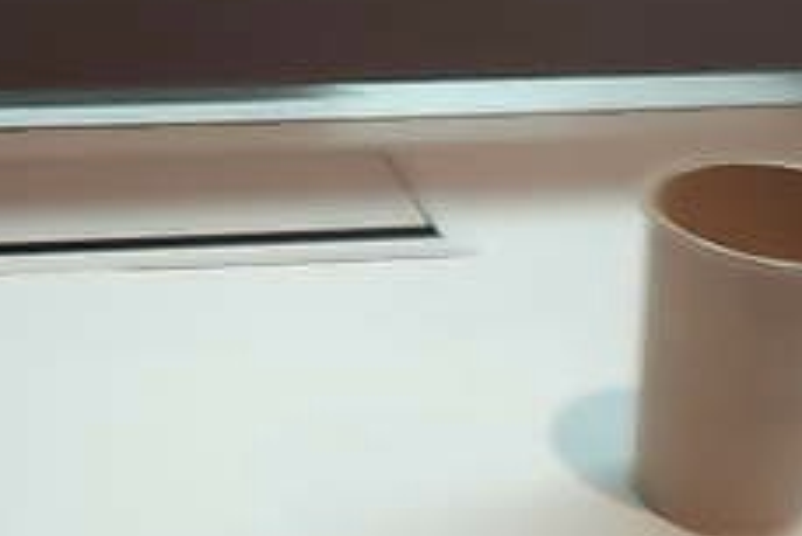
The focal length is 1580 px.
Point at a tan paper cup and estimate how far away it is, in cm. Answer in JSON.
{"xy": [779, 313], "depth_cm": 41.5}
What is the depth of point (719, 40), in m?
0.755
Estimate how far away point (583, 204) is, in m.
0.674
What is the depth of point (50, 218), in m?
0.637
